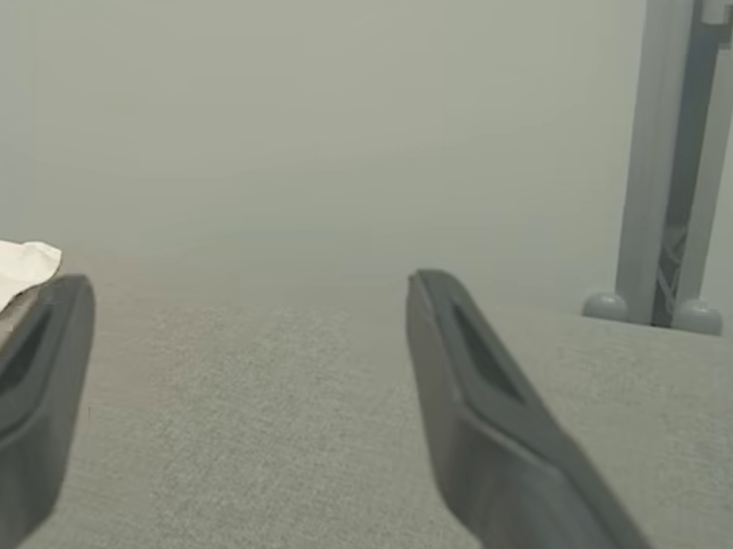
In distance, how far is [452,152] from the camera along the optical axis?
0.754 m

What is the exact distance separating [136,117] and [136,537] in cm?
66.7

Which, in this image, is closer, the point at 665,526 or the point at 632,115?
the point at 665,526

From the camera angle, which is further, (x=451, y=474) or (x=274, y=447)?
(x=274, y=447)

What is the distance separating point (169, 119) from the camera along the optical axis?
2.789 feet

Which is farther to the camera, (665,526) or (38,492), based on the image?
(665,526)

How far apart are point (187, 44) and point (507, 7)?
333mm

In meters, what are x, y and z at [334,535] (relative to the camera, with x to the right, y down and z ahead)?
(-0.013, 0.095, 0.291)

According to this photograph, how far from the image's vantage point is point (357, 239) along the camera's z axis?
82.9 centimetres

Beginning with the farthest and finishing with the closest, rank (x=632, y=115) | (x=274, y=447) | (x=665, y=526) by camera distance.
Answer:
(x=632, y=115), (x=274, y=447), (x=665, y=526)

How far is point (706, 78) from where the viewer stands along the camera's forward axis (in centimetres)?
66.7

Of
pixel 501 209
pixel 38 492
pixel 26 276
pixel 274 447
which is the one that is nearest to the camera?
pixel 38 492

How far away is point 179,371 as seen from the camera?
392 millimetres

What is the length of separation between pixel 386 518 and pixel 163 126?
0.659 metres

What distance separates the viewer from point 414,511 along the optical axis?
0.302 metres

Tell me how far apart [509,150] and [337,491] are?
488mm

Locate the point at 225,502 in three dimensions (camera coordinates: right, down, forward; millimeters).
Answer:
(-56, 89, 304)

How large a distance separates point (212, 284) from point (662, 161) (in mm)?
414

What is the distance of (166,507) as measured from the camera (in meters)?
0.302

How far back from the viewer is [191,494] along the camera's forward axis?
30.9 centimetres

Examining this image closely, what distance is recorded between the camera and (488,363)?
3.66 inches

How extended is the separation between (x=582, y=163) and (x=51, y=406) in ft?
2.247

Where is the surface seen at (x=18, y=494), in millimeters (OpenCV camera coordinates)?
(-35, 23, 76)
